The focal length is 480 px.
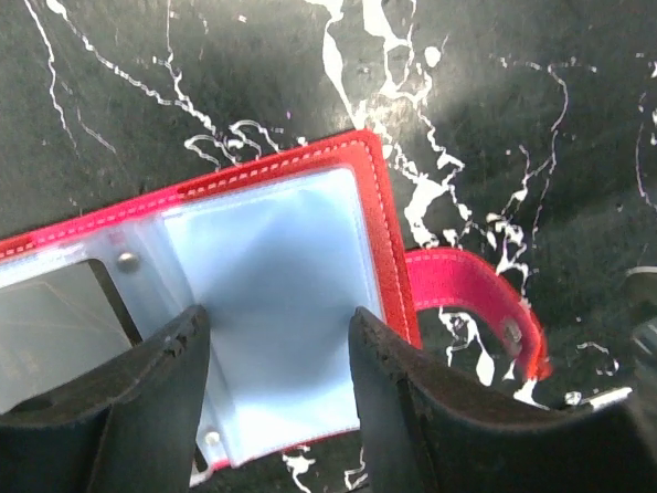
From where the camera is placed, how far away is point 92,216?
5.09 inches

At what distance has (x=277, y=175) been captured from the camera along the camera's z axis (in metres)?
0.14

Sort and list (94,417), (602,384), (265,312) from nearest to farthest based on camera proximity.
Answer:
(94,417) → (265,312) → (602,384)

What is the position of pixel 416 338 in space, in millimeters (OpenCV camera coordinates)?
(30, 31, 165)

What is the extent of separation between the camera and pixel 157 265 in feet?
0.45

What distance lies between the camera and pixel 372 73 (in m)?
0.13

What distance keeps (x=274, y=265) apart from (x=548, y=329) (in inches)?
4.04

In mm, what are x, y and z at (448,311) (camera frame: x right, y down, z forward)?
(40, 22, 165)

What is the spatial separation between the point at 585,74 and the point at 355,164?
6.9cm

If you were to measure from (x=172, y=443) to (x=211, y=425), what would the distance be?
67 mm

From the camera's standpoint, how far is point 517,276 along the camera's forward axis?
16.5 cm

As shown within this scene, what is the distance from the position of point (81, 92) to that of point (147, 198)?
3.2 centimetres

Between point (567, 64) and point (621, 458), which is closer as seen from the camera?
point (621, 458)

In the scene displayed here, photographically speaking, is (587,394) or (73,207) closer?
(73,207)

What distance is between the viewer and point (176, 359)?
0.327 feet

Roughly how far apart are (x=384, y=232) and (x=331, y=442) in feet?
0.28

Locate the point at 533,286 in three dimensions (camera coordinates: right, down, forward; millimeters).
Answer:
(69, 14, 168)

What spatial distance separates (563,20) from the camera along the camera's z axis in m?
0.13

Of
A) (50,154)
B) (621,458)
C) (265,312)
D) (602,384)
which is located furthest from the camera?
(602,384)

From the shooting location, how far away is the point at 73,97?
0.12m

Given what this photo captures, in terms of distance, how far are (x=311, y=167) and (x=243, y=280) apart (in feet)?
0.13

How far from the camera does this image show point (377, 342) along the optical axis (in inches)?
4.34
